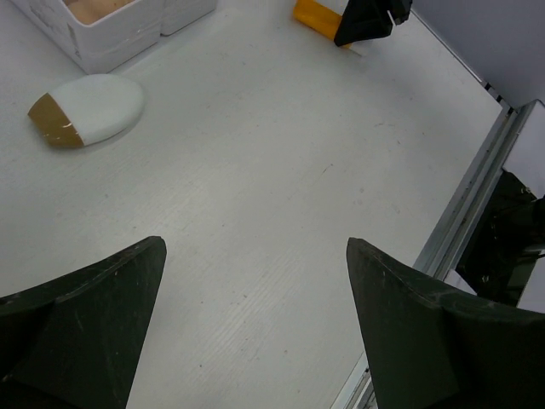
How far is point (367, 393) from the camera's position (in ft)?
1.11

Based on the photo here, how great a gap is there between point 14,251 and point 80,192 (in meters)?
0.07

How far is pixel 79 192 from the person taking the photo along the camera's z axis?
0.971 ft

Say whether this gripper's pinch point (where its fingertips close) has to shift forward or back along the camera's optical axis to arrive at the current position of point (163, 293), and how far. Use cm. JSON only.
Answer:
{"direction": "forward", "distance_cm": 14.8}

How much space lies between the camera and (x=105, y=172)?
308 millimetres

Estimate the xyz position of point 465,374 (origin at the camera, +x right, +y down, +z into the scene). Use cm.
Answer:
(3.7, 3.1, 6.2)

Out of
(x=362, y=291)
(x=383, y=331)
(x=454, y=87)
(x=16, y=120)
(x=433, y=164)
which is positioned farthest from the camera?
(x=454, y=87)

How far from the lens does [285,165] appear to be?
1.235ft

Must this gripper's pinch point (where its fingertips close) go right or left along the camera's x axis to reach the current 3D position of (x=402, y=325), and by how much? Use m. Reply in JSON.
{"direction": "right", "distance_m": 0.042}

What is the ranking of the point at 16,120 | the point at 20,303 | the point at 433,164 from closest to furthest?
the point at 20,303 → the point at 16,120 → the point at 433,164

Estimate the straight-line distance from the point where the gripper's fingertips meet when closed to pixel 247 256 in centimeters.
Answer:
18.7

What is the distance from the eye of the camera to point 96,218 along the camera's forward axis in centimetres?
29.5

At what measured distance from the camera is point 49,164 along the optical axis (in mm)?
294

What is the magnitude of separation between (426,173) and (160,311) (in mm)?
372

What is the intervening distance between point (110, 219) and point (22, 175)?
0.08 m

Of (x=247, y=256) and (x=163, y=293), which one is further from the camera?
(x=247, y=256)

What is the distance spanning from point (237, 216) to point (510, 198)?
0.41 metres

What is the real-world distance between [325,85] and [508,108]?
38.0 cm

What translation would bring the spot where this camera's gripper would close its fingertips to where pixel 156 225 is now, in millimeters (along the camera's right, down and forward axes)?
(-97, 0, 161)

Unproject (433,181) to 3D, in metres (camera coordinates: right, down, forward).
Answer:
(0.226, -0.035, 0.449)

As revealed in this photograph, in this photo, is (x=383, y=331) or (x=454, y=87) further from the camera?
(x=454, y=87)

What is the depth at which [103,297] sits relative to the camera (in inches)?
3.79

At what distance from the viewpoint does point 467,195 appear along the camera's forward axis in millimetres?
466

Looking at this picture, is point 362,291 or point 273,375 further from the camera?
point 273,375

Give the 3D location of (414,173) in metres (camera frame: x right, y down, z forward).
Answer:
(0.196, -0.045, 0.441)

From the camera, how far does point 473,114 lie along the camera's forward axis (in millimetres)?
519

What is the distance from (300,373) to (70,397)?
0.897 feet
